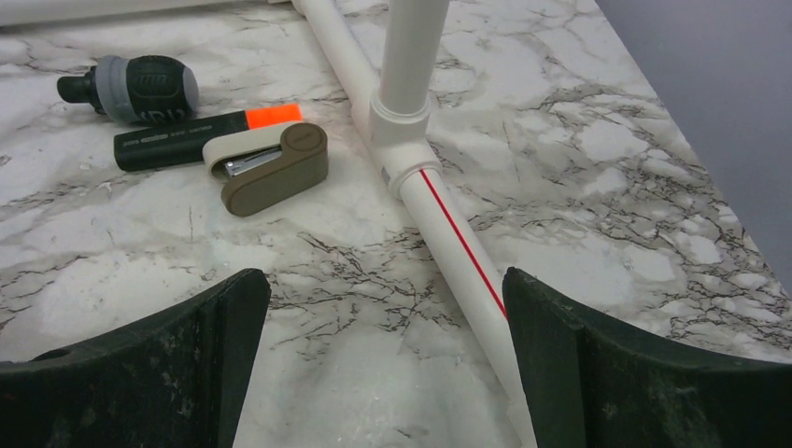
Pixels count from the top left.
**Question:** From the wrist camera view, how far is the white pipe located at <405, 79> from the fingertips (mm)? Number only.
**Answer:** 104

